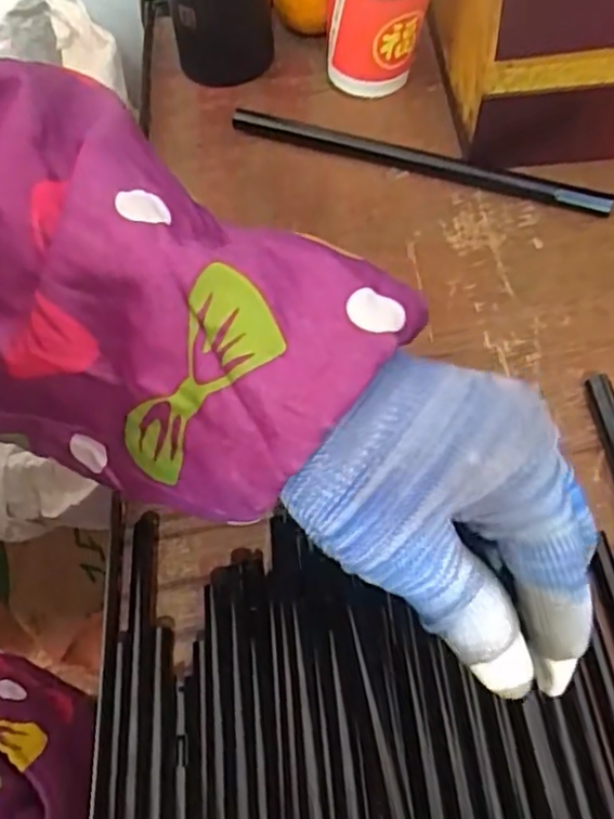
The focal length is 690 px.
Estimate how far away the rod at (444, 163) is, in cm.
41.1
